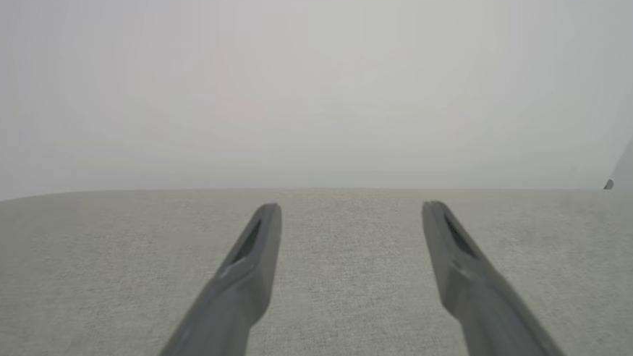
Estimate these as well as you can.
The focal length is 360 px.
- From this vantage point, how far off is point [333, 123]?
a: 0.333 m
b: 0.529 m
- b
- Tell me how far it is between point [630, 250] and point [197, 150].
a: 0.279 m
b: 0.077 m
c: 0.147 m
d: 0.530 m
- d
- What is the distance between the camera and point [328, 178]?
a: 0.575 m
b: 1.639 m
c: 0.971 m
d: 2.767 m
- a
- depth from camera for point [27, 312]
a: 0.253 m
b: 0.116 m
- a
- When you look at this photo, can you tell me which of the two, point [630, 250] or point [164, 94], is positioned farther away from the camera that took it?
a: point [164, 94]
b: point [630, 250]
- a
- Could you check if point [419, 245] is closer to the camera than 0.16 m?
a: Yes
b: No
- b
